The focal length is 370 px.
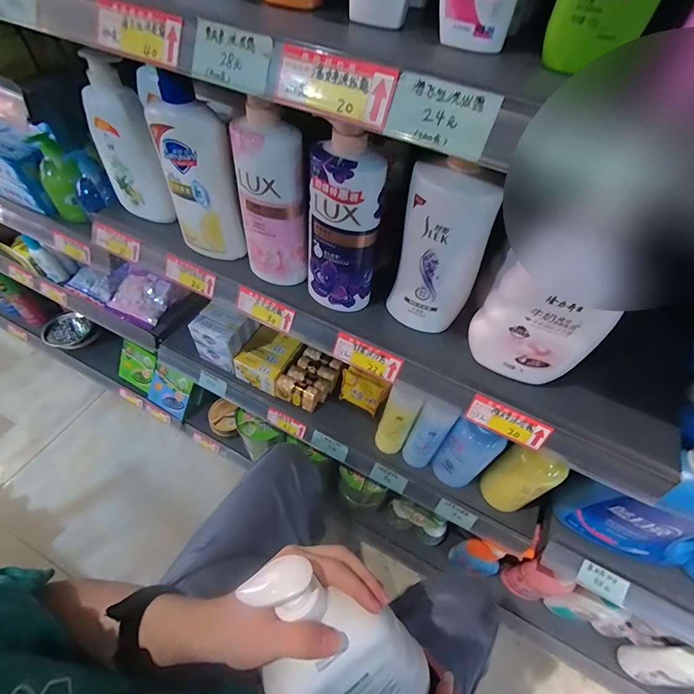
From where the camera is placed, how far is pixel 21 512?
1.095 m

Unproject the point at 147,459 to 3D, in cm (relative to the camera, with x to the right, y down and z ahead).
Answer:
(-62.7, 35.3, 117.7)

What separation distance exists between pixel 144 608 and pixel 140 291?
0.766m

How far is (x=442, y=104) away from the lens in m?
0.259

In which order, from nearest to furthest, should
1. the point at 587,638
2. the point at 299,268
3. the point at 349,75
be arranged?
the point at 349,75, the point at 299,268, the point at 587,638

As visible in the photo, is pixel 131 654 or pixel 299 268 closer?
pixel 131 654

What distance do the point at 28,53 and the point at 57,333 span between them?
1.003 meters

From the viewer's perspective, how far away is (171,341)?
885 mm

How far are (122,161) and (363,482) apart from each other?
745 mm

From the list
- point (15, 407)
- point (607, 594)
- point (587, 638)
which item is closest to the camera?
point (607, 594)

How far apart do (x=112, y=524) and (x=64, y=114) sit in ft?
3.457

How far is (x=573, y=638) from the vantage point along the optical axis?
2.828ft

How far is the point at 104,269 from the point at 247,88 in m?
0.540

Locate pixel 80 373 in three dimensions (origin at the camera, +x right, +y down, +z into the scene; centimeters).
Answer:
(-91.1, 9.0, 128.2)

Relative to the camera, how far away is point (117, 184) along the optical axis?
1.889ft

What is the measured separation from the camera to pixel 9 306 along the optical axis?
1.265 meters

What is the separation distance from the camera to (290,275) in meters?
0.532

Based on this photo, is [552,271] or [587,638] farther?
[587,638]

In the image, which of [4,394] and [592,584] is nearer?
[592,584]

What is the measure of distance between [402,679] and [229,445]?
0.846m

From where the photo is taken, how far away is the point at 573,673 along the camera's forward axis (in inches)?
35.24

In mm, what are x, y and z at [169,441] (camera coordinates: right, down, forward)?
(-562, 299, 1187)

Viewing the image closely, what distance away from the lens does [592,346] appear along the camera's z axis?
0.400 m
